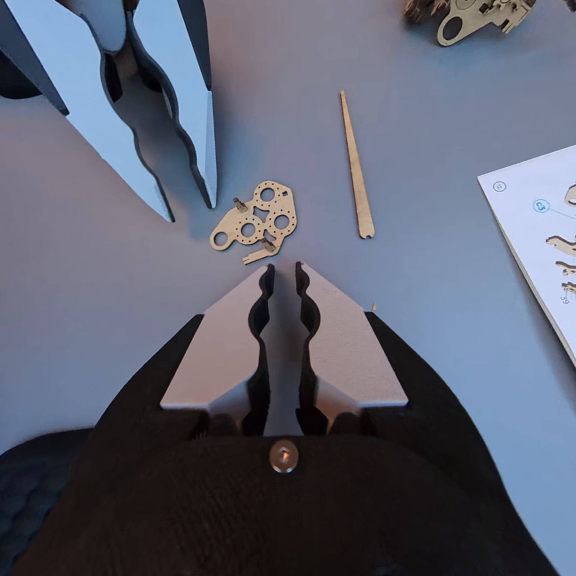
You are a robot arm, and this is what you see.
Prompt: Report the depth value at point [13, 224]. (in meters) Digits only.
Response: 0.199

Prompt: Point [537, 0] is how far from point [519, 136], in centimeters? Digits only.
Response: 9.3

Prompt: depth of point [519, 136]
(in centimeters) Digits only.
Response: 14.4

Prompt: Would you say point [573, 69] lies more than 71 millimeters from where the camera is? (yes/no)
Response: Yes.

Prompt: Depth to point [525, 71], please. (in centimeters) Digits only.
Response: 14.9

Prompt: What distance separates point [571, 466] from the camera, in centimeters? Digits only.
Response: 12.0

